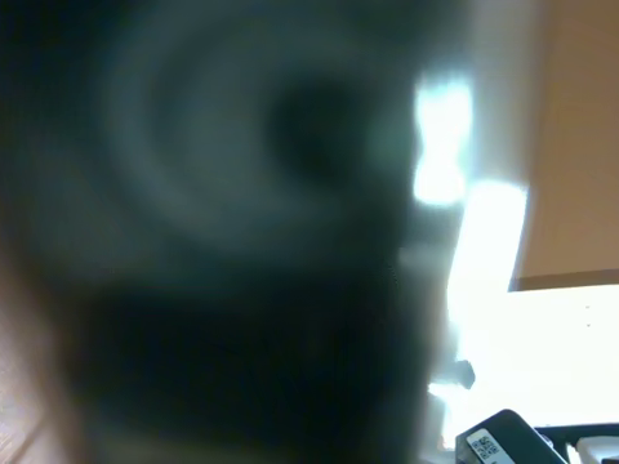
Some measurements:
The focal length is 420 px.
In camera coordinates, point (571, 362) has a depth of 1691 mm.
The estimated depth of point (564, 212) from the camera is 853 mm.
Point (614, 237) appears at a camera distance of 838 mm.
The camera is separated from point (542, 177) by 849 mm.
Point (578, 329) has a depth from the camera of 1649 mm.
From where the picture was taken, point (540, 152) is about 837 mm away.
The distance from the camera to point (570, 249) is 860 mm.
